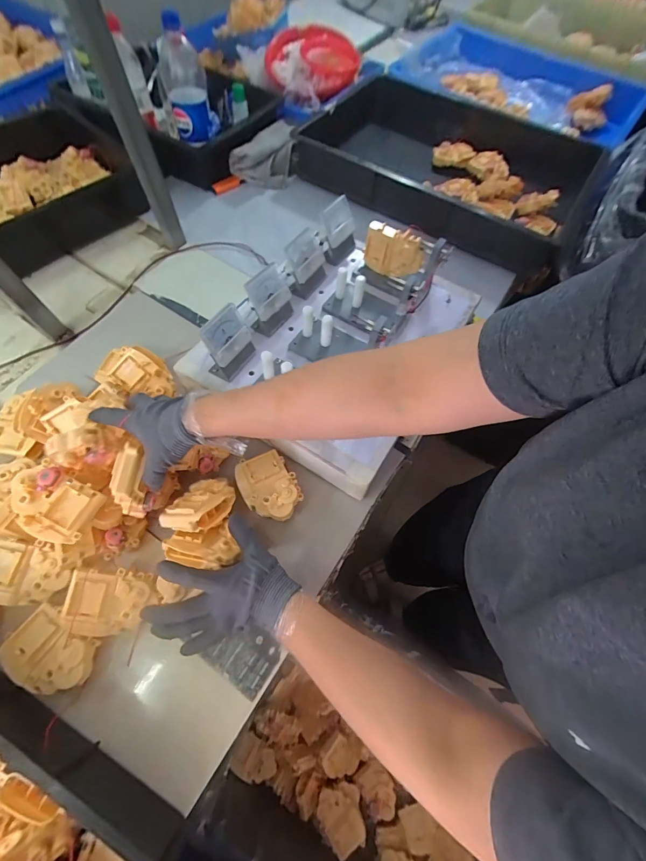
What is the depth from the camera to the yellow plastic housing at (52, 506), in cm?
39.7
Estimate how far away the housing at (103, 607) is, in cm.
43.1
